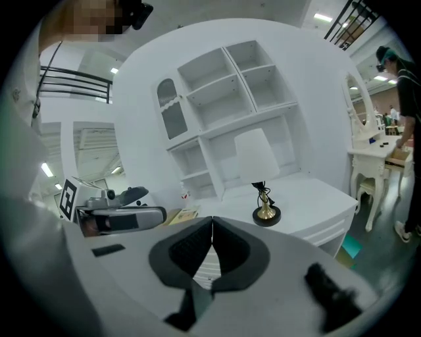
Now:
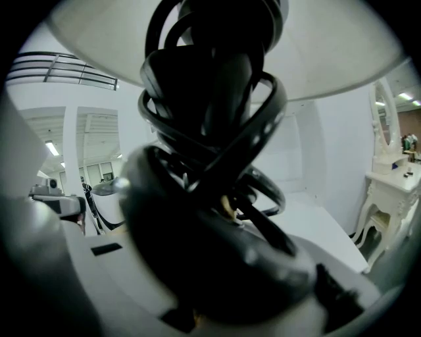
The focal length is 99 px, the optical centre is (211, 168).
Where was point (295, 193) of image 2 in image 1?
[293, 174]
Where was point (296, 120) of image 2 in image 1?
[284, 119]
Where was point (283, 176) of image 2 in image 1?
[281, 163]
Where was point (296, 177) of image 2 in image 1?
[290, 162]
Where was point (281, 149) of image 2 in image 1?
[276, 142]
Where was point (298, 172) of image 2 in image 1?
[291, 158]
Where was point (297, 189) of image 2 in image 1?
[293, 171]
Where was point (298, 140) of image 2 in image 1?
[288, 133]
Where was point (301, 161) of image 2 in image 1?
[292, 149]
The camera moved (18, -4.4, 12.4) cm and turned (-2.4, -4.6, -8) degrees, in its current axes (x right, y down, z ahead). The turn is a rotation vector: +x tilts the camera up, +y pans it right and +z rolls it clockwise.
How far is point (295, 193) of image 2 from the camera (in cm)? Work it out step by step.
Same point in image 1: (293, 174)
Lens distortion: too large to triangulate
Estimated depth ~ 53.2 cm
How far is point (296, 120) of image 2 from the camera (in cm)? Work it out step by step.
Same point in image 1: (284, 119)
Lens distortion: too large to triangulate
Estimated depth ~ 49.3 cm
